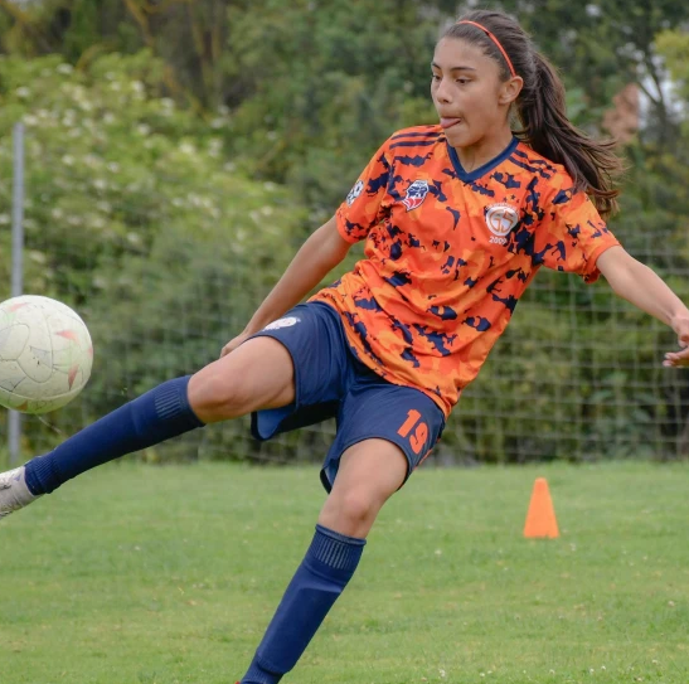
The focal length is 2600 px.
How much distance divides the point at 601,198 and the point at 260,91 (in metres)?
36.9

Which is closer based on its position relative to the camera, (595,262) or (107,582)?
(595,262)

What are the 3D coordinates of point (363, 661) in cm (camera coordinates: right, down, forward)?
(8, 129, 1049)

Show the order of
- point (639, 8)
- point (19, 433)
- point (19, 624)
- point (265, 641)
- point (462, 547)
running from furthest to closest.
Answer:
point (639, 8), point (19, 433), point (462, 547), point (19, 624), point (265, 641)

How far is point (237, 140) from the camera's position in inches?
1703

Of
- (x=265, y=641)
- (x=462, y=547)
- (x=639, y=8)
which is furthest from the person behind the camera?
(x=639, y=8)

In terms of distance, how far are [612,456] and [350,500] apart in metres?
19.4

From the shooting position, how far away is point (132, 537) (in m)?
16.9

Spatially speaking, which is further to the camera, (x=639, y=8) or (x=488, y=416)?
(x=639, y=8)

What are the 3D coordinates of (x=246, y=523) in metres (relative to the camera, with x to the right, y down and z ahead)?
(-0.68, 1.25, 17.89)

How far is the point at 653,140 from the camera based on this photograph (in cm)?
3417

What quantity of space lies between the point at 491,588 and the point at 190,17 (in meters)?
35.2

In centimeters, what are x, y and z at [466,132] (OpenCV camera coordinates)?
(41, -70, 871)

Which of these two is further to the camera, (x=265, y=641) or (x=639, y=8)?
(x=639, y=8)

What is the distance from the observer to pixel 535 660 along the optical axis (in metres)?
10.2

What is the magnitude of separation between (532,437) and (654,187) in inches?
199

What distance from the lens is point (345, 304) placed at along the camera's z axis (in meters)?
8.86

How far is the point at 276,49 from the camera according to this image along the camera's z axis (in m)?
41.9

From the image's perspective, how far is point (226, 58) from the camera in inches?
1812

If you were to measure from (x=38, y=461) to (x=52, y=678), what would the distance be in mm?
1795

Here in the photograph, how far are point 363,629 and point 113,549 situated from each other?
450 centimetres

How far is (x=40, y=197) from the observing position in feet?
91.3

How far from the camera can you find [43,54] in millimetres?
47085
